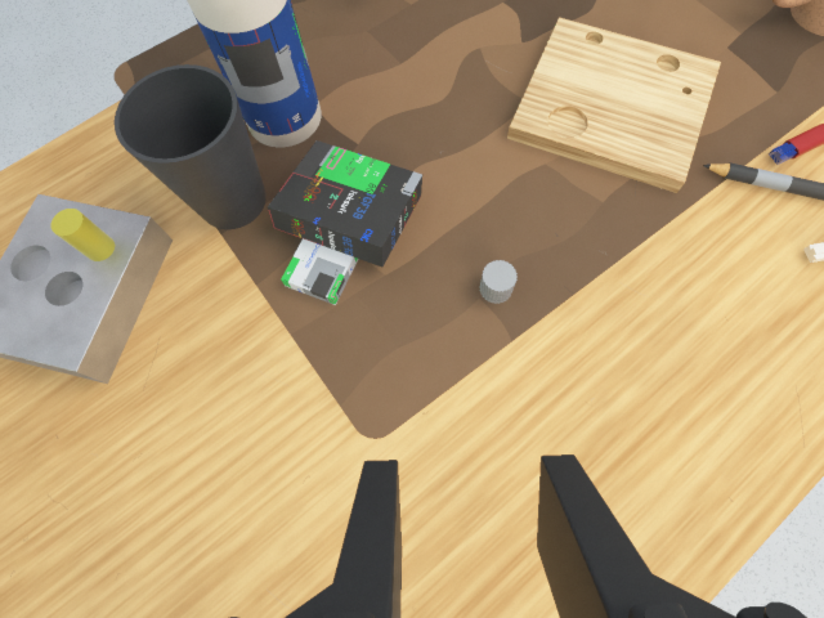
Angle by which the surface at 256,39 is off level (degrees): 90
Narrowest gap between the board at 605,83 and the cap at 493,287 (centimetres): 12.1
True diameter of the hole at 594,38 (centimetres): 1.5
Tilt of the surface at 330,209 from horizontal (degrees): 10
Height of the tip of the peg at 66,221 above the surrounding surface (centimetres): 3.7
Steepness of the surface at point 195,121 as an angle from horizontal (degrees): 83
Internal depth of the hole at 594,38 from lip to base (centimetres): 0.8
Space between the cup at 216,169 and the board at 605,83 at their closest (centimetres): 20.3
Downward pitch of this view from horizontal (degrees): 69
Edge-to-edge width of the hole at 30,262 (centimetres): 2.8
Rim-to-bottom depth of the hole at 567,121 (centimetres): 0.5
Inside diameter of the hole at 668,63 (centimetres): 1.9
